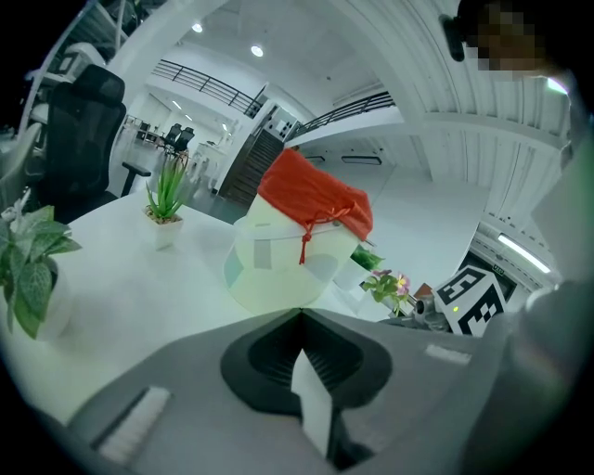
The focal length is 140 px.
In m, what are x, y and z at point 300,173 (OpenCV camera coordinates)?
(0.001, -0.068, 0.136)

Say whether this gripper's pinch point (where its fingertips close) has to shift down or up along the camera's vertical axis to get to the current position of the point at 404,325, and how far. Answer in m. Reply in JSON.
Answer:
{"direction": "down", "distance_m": 0.060}

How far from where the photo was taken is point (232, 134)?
225.6 centimetres

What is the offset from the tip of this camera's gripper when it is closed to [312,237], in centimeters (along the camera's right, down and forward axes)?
(0.5, -5.5, 3.0)

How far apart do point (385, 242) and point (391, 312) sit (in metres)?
2.31

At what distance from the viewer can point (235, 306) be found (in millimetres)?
165

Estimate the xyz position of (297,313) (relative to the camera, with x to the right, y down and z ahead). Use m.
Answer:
(-0.001, 0.056, 0.097)

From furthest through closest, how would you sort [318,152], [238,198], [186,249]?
[318,152] → [238,198] → [186,249]

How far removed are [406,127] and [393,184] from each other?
1.22 meters

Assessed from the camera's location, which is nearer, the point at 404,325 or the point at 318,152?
the point at 404,325

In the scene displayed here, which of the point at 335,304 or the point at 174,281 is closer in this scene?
the point at 174,281

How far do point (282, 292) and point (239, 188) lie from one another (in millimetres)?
3027

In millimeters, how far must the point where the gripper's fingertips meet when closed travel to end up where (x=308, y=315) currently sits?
17

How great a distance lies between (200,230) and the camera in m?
0.26

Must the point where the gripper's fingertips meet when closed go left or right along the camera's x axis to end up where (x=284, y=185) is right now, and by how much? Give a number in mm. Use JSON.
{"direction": "left", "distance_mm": 23}

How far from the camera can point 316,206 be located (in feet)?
0.44

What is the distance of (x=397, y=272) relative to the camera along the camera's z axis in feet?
0.94

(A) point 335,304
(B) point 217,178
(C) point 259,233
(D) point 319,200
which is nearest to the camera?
(D) point 319,200

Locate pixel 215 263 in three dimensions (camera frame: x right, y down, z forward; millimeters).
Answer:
(-138, 41, 210)

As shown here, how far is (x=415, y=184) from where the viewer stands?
6.578 feet

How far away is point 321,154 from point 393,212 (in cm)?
283.3

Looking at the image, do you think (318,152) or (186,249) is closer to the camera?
(186,249)

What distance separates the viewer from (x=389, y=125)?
4.678 feet

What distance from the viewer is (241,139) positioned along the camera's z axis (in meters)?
2.02

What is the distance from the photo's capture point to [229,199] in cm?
244.8

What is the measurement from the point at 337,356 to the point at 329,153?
460.8cm

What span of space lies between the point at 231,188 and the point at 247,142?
945 mm
